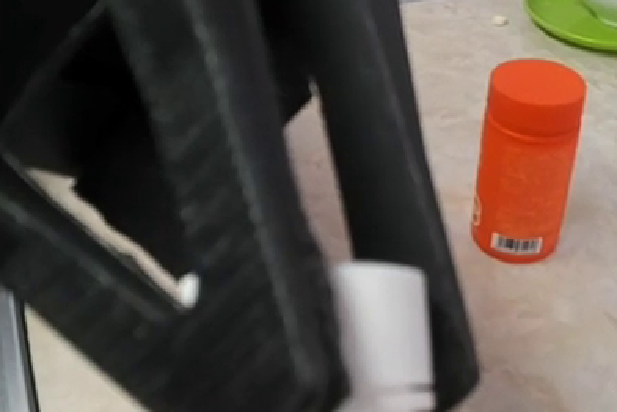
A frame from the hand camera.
Q: Measure the orange bottle for me, longest side. Use millimetres.
A: 116 mm
Q: Give me the width of the orange bottle, please. Use millimetres.
A: 49 mm
Q: Compare the depth of the green saucer and the orange bottle; which is closer to the camera?
A: The orange bottle
